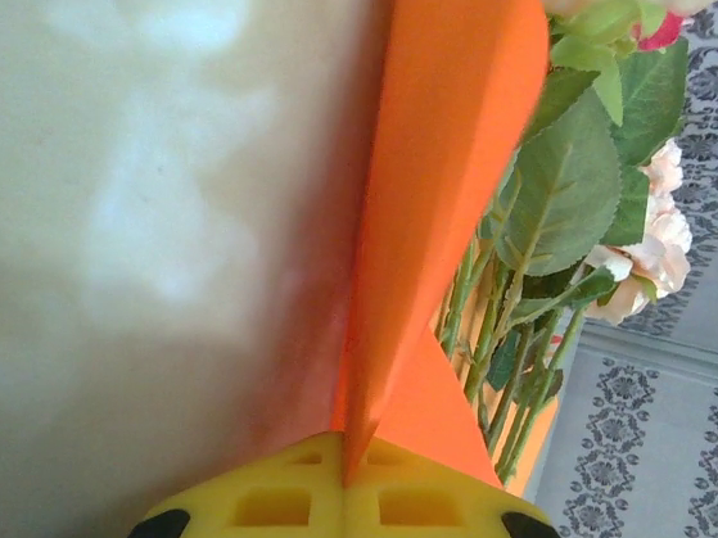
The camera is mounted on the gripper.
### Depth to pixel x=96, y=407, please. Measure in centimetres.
around 6.1 cm

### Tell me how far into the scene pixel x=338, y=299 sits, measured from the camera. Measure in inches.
around 4.2 in

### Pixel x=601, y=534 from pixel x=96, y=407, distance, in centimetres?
around 76.6 cm

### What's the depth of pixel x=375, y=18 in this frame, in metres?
around 0.097 m

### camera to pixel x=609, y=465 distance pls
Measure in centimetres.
around 68.5 cm

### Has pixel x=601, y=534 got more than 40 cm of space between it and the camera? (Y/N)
Y

